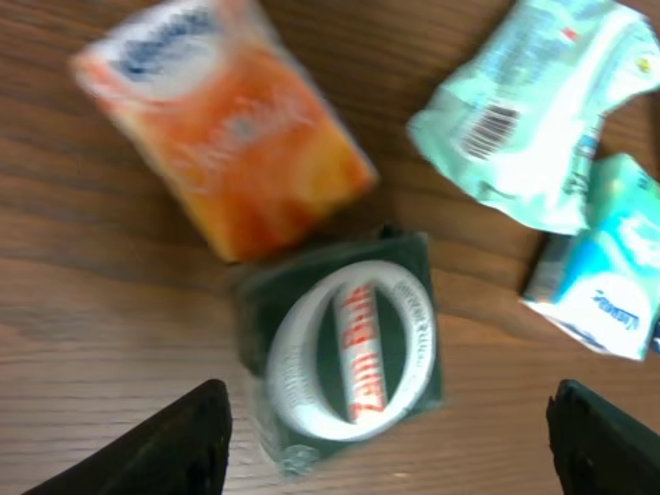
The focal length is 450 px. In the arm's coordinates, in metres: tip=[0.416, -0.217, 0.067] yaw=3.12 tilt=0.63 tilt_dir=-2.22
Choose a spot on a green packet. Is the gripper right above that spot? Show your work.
Green packet: at (336, 310)
Going straight down, the gripper lands at: (326, 364)
Offset right in the image ≈ 0.003 m
Offset up in the image ≈ 0.017 m
Image right, in the arm's axes = (cos(yaw), sin(yaw)) = (cos(3.12), sin(3.12)) = (-1.000, 0.022)
Image up, in the arm's axes = (-sin(yaw), cos(yaw)) = (-0.022, -1.000)
Move = offset right × image right + offset up × image up = 0.003 × (-1.000, 0.022) + 0.017 × (-0.022, -1.000) = (-0.003, -0.017) m
New position = tip + move = (0.416, -0.217) + (-0.003, -0.017) = (0.413, -0.234) m
Distance to move = √((-0.003)² + (-0.017)²) = 0.017 m
Lined up (within 0.02 m)? 0.017 < 0.02, so yes
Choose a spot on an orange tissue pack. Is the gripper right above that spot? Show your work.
Orange tissue pack: at (193, 76)
Going straight down, the gripper lands at: (326, 364)
Offset right in the image ≈ -0.040 m
Offset up in the image ≈ 0.080 m
Image right, in the arm's axes = (cos(yaw), sin(yaw)) = (cos(3.12), sin(3.12)) = (-1.000, 0.022)
Image up, in the arm's axes = (-sin(yaw), cos(yaw)) = (-0.022, -1.000)
Move = offset right × image right + offset up × image up = -0.040 × (-1.000, 0.022) + 0.080 × (-0.022, -1.000) = (0.038, -0.081) m
New position = tip + move = (0.416, -0.217) + (0.038, -0.081) = (0.454, -0.298) m
Distance to move = √(0.038² + (-0.081)²) = 0.089 m
Lined up (within 0.02 m)? 0.089 ≥ 0.02, so no
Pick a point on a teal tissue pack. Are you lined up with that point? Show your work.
Teal tissue pack: at (598, 286)
Going straight down, the gripper lands at: (326, 364)
Offset right in the image ≈ 0.109 m
Offset up in the image ≈ 0.022 m
Image right, in the arm's axes = (cos(yaw), sin(yaw)) = (cos(3.12), sin(3.12)) = (-1.000, 0.022)
Image up, in the arm's axes = (-sin(yaw), cos(yaw)) = (-0.022, -1.000)
Move = offset right × image right + offset up × image up = 0.109 × (-1.000, 0.022) + 0.022 × (-0.022, -1.000) = (-0.109, -0.020) m
New position = tip + move = (0.416, -0.217) + (-0.109, -0.020) = (0.307, -0.237) m
Distance to move = √((-0.109)² + (-0.020)²) = 0.111 m
Lined up (within 0.02 m)? 0.111 ≥ 0.02, so no
